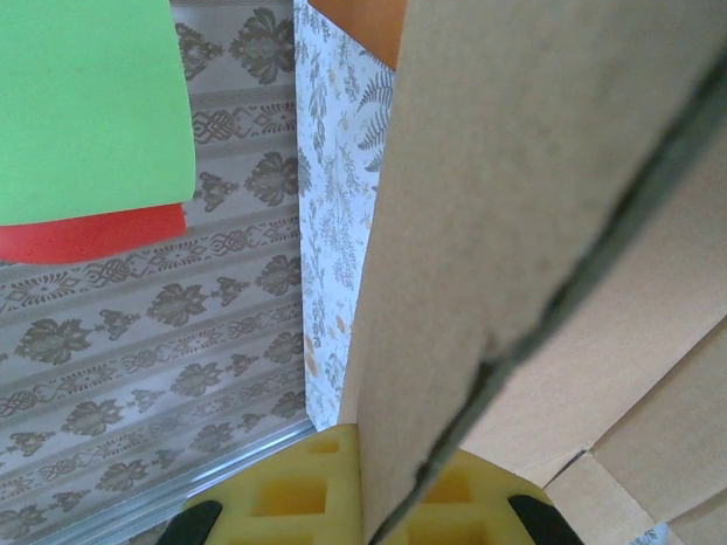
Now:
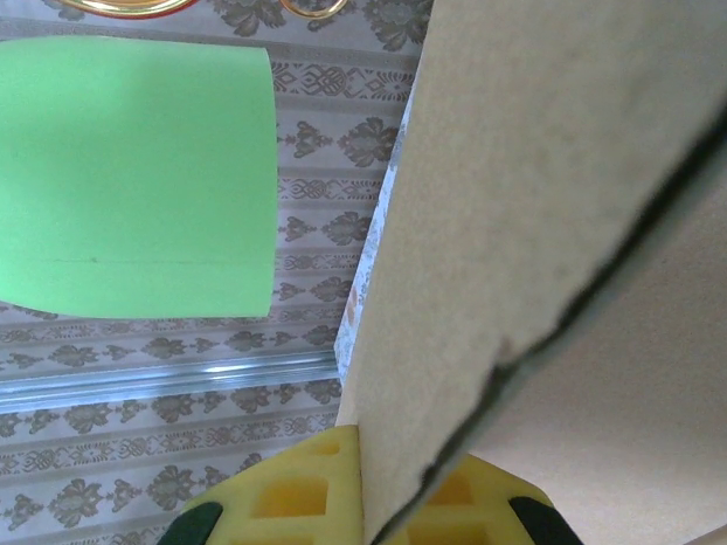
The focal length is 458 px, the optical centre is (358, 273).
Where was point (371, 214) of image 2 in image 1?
[298, 253]
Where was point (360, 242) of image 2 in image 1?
[297, 286]
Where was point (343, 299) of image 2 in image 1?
[299, 356]
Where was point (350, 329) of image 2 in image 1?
[316, 381]
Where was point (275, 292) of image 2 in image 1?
[228, 369]
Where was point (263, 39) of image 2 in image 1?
hidden
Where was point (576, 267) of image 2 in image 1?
moved
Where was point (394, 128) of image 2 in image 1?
[293, 158]
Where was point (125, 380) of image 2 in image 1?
[85, 532]
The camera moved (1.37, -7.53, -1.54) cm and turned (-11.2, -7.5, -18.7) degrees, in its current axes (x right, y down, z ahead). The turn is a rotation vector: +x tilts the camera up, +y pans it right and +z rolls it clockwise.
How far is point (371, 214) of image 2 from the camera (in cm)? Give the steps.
In image 1: (298, 253)
Lens distortion: small
Corrected for the turn = (298, 253) rotated by (11.2, 7.5, 18.7) degrees = (381, 154)
Parallax in y = 154 - 214 = -60 px
Pixels from centre = 154 - 273 = -119 px
Depth = (focal length * move down - pixels from centre * move ahead) / parallax = (458 * (-7.53) - (-119) * (-1.54)) / (-60) = (-3448.74 - 183.26) / (-60) = -3632 / (-60) = 60.5 cm
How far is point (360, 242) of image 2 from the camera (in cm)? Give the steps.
In image 1: (297, 286)
Lens distortion: small
Corrected for the turn = (297, 286) rotated by (11.2, 7.5, 18.7) degrees = (370, 187)
Parallax in y = 187 - 242 = -55 px
Pixels from centre = 187 - 273 = -86 px
Depth = (focal length * move down - pixels from centre * move ahead) / parallax = (458 * (-7.53) - (-86) * (-1.54)) / (-55) = (-3448.74 - 132.44) / (-55) = -3581.18 / (-55) = 65.1 cm
